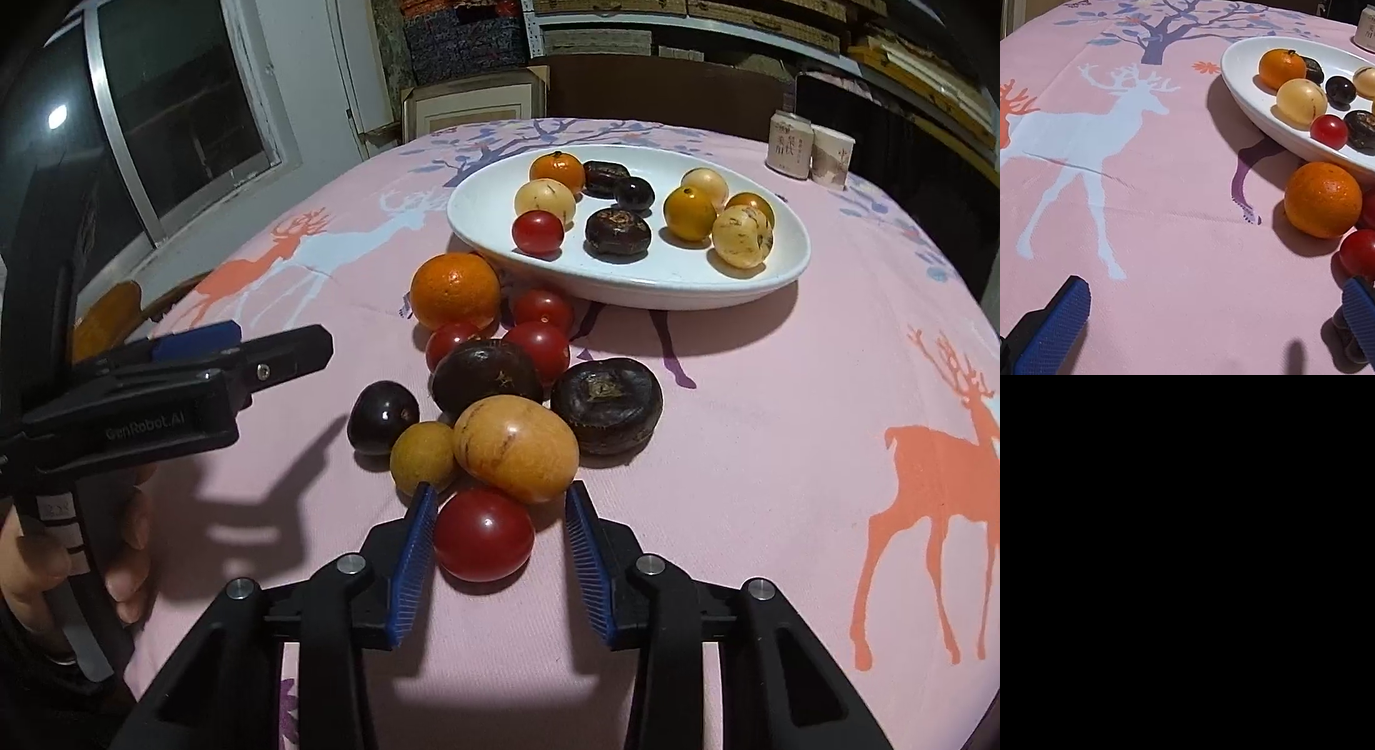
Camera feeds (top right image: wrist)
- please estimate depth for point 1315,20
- 57 cm
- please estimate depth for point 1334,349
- 13 cm
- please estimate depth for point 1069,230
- 16 cm
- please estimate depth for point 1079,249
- 16 cm
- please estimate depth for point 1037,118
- 23 cm
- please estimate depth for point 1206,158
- 22 cm
